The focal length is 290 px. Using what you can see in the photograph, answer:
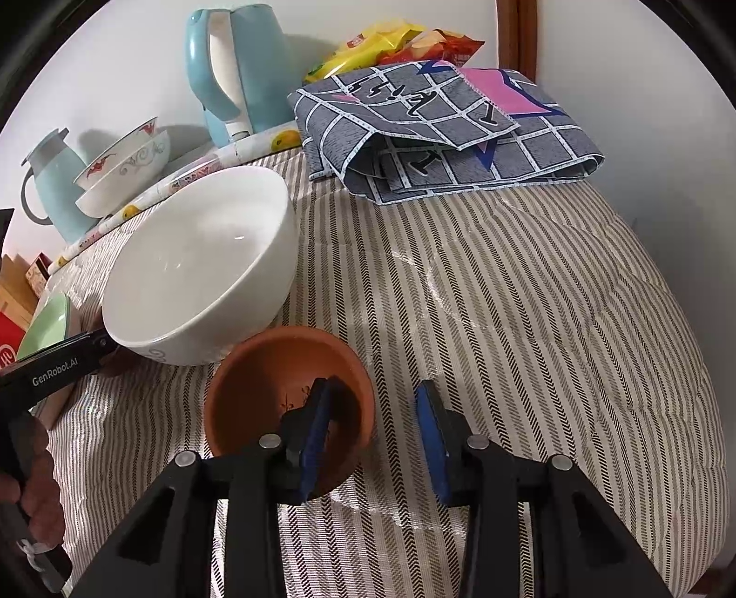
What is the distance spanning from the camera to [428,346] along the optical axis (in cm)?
13.5

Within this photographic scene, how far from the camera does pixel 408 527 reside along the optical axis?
0.291 ft

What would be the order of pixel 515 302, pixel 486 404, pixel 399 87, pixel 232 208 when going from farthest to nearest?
pixel 399 87
pixel 232 208
pixel 515 302
pixel 486 404

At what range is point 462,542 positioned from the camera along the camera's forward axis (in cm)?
8.0

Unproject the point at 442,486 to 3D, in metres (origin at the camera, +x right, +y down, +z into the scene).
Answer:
(0.019, 0.048, 0.060)

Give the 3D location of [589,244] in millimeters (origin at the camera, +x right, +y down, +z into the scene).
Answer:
(160, -43, 159)

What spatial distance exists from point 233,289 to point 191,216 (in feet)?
0.356

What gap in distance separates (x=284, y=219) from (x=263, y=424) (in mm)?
89

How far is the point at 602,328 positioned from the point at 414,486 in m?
0.134

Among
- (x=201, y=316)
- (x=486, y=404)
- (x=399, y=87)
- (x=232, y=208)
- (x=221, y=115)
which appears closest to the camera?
(x=201, y=316)

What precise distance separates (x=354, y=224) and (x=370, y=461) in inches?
5.77

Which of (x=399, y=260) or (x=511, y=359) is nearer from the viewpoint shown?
(x=511, y=359)

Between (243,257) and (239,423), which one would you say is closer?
(239,423)

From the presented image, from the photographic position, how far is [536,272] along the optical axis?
152 millimetres

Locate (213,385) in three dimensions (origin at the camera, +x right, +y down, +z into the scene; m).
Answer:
(-0.065, 0.036, 0.104)

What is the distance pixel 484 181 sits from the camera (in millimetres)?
201

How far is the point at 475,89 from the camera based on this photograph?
0.678ft

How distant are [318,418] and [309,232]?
139 mm

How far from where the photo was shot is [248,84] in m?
0.243

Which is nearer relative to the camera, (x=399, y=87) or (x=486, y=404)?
(x=486, y=404)

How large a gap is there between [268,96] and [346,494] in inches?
15.16

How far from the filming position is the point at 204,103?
215mm

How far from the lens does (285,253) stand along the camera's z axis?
117 millimetres
